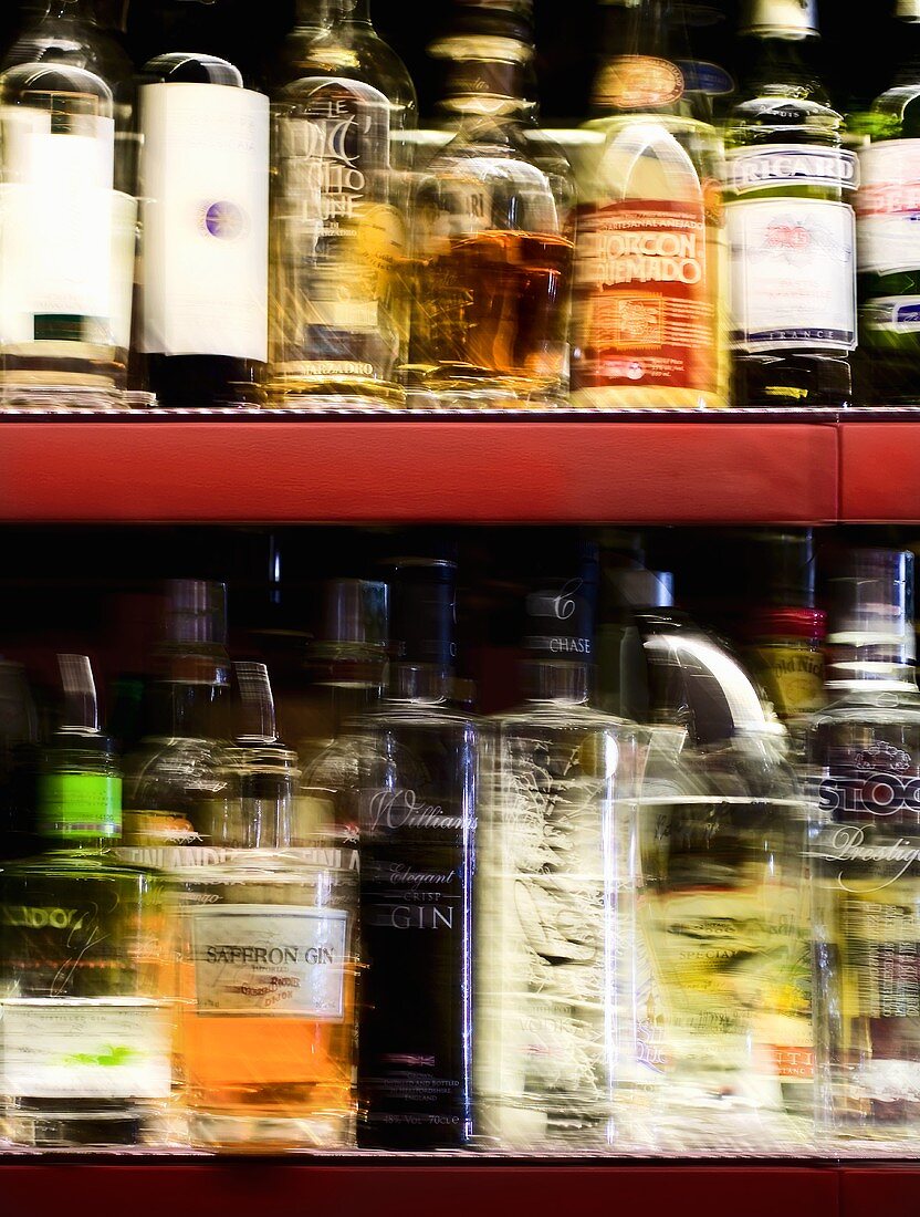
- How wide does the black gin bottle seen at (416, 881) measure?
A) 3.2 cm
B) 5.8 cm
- B
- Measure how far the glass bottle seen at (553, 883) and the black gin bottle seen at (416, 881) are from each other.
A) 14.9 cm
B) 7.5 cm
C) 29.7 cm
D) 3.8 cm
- B
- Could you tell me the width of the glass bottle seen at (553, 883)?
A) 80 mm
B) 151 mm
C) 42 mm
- A
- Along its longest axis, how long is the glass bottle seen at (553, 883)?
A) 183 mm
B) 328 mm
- B
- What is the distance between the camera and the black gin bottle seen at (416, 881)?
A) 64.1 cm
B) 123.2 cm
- B
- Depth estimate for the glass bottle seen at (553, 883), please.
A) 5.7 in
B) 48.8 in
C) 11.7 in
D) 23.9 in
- B
